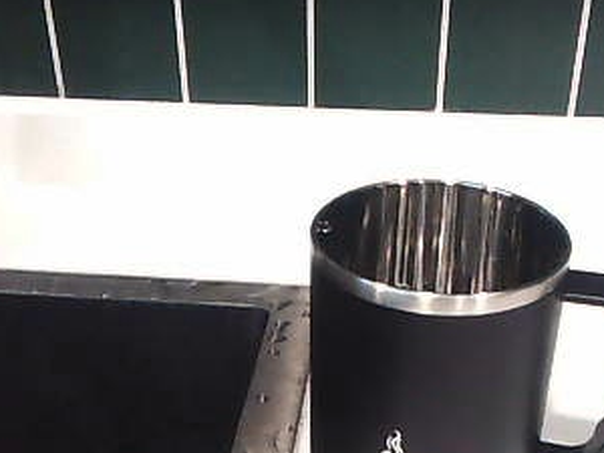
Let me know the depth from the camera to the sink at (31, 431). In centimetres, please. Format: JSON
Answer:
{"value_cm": 49.3}
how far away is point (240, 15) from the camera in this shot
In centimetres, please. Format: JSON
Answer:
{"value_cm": 54.6}
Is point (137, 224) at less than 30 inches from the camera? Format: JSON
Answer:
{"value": true}
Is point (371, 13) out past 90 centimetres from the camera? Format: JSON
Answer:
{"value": false}
